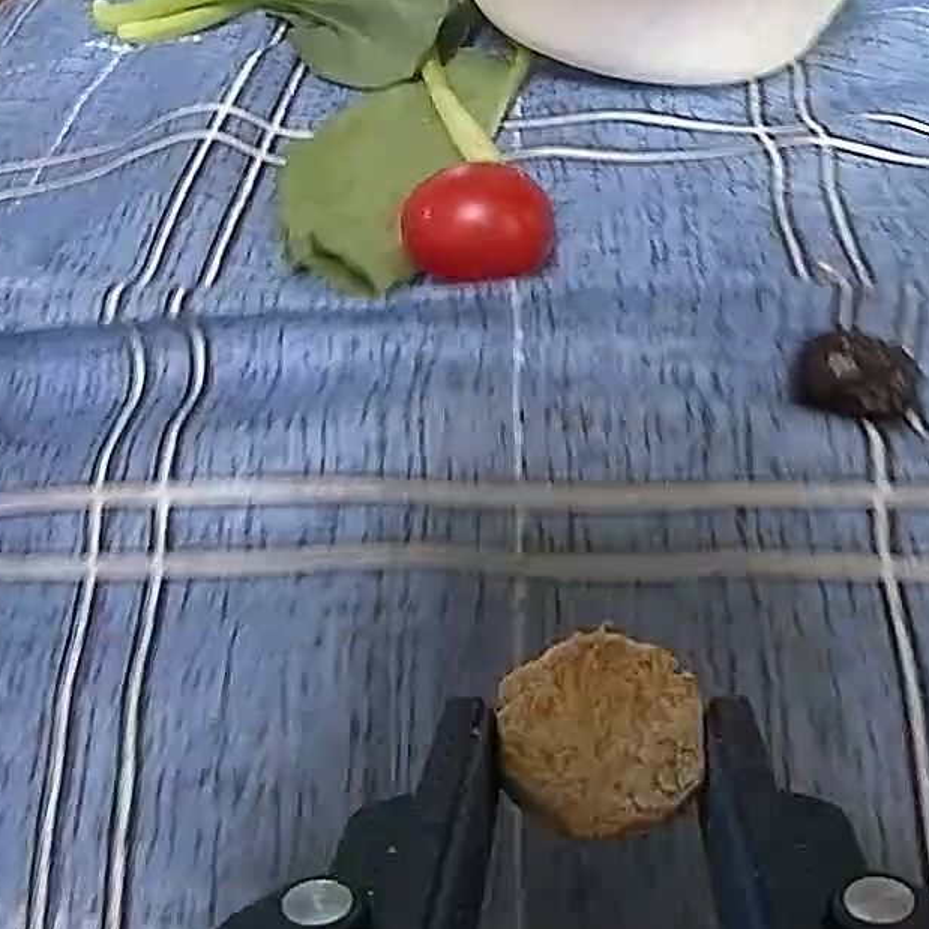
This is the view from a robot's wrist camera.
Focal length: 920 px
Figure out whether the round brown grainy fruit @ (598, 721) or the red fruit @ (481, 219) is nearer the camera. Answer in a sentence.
Comparing the red fruit @ (481, 219) and the round brown grainy fruit @ (598, 721), the smaller distance from the camera belongs to the round brown grainy fruit.
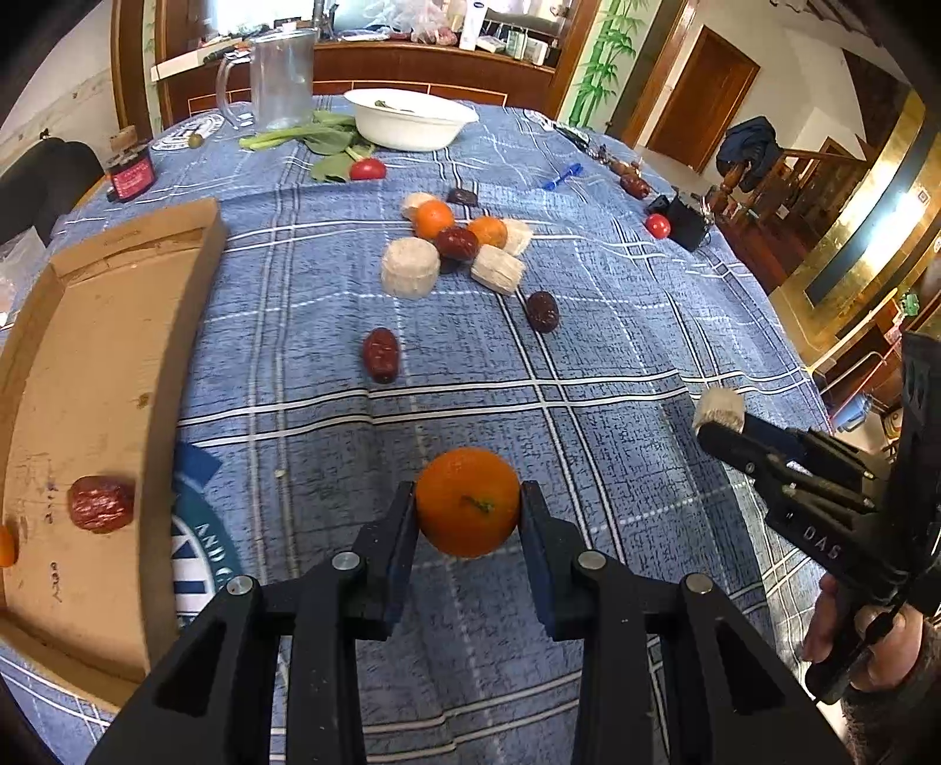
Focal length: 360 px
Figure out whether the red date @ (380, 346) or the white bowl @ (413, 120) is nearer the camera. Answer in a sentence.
Comparing the white bowl @ (413, 120) and the red date @ (380, 346), the smaller distance from the camera belongs to the red date.
